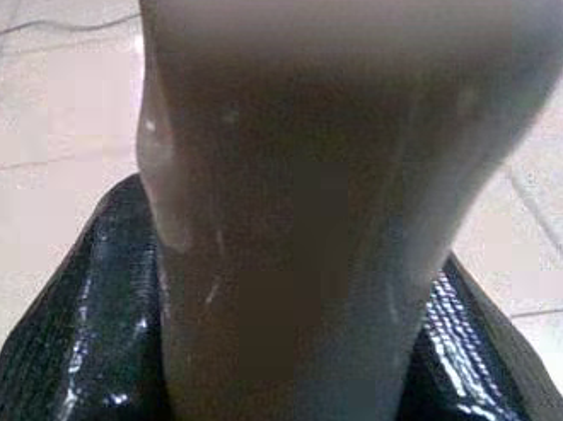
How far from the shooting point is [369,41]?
0.182 ft

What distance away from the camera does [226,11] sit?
0.180 ft

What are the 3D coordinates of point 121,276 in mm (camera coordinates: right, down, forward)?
(-15, 6, 64)

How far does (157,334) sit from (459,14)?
3.6cm

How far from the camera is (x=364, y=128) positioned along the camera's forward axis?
59 mm

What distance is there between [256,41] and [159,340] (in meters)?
0.026

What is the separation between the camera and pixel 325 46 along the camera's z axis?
0.055 m

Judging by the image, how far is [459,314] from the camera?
0.071m

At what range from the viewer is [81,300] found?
62 millimetres

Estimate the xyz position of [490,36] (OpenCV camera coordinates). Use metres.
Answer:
(0.017, -0.014, 0.059)

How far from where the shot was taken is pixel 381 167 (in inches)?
2.45

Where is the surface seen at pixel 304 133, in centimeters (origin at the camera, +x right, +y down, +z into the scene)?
(0.2, -0.7, 5.9)

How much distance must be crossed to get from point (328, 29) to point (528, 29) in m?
0.018

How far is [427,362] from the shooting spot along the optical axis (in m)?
0.065

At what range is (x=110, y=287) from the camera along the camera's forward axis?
63mm
